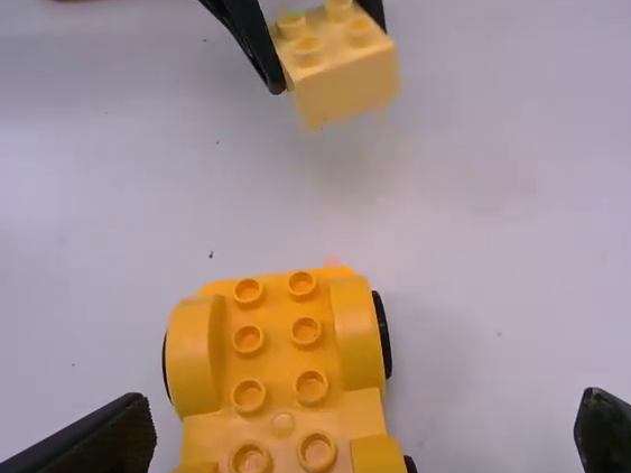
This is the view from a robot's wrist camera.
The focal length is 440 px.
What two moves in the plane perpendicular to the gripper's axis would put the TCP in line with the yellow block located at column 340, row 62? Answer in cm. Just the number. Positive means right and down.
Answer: -0.7, -6.7
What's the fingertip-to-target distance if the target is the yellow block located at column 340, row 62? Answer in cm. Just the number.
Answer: 9.9
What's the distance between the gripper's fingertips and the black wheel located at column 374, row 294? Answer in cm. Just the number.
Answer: 4.2
